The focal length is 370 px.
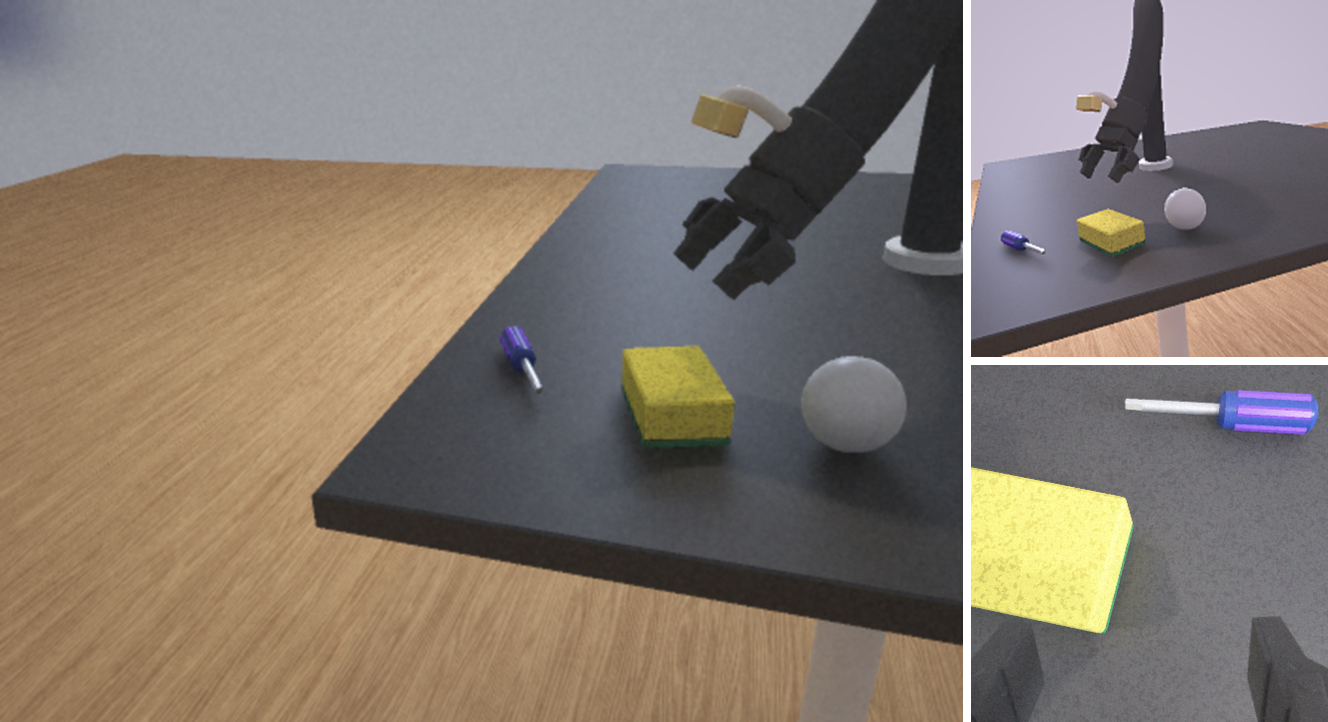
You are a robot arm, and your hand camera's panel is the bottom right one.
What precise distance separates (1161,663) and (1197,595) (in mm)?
39

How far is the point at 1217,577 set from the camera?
0.198 meters

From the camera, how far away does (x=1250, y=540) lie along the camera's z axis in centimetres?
20.4

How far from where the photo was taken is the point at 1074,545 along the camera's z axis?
0.170 meters

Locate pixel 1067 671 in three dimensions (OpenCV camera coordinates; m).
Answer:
(-0.041, 0.064, 0.189)

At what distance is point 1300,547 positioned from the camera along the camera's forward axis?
0.659 ft

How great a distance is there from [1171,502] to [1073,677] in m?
0.108

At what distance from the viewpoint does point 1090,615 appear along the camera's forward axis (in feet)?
0.523

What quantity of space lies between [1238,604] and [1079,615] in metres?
0.084

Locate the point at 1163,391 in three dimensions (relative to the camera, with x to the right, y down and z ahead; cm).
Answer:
(0.9, -9.9, 23.8)

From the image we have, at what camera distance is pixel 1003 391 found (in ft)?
0.798

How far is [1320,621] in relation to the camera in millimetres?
188

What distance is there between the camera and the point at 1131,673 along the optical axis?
0.611 feet

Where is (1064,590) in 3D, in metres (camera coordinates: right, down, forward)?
(-0.037, 0.021, 0.163)

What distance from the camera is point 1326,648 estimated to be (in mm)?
184
